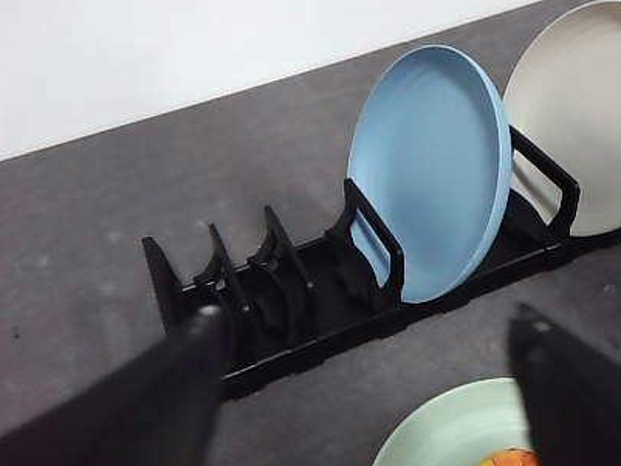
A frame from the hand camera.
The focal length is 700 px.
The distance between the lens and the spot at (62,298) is six hundred thirty-eight millimetres.
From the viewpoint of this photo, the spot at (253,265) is five hundred ninety-nine millimetres away.
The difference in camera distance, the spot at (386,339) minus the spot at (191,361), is four hundred forty-four millimetres.
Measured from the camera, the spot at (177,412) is one hundred six millimetres away.
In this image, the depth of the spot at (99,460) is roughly eighty-six millimetres.
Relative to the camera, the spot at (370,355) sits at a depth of five hundred forty-five millimetres.
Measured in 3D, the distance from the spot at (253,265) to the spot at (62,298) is one hundred seventy-three millimetres.
